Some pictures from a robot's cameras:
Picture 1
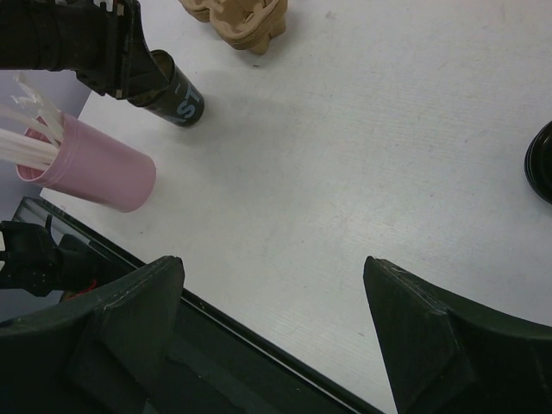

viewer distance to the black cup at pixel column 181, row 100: 19.4 inches.
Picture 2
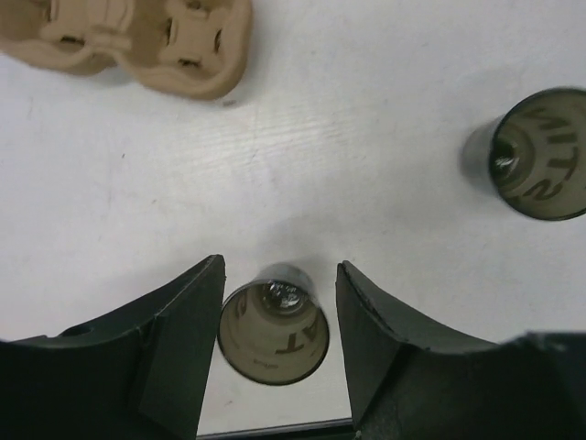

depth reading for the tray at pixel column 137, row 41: 11.4 inches.
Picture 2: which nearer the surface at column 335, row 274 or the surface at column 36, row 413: The surface at column 36, row 413.
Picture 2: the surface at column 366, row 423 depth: 3.5 inches.
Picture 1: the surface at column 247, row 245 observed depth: 17.5 inches.
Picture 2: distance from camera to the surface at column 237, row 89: 13.4 inches.
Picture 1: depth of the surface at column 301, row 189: 17.0 inches.
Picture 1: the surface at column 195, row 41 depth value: 23.8 inches.
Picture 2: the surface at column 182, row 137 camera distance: 13.8 inches.
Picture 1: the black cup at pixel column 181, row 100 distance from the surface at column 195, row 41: 7.1 inches.
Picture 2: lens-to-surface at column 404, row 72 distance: 12.8 inches.
